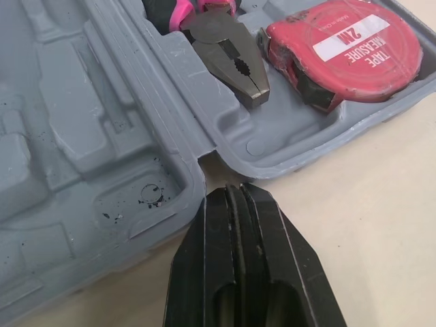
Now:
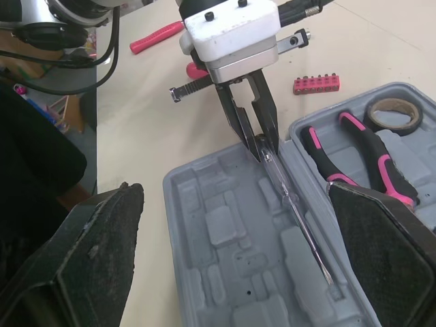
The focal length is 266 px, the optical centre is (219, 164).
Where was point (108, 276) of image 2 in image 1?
on the gripper
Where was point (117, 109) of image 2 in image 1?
out of view
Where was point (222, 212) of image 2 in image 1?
out of view
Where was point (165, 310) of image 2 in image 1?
out of view
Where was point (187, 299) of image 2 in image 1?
out of view
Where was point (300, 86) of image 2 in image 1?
out of view
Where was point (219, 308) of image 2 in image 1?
out of view
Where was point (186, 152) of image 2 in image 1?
out of view
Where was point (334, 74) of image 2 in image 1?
out of view
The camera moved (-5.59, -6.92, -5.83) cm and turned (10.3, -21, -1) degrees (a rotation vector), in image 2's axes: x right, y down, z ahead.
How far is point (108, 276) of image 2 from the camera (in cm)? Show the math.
In image 1: it moves with the camera, so can't triangulate
Estimated depth ≈ 6.7 cm
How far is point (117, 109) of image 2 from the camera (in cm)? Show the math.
In image 1: out of view, so can't triangulate
Estimated depth ≈ 40.6 cm
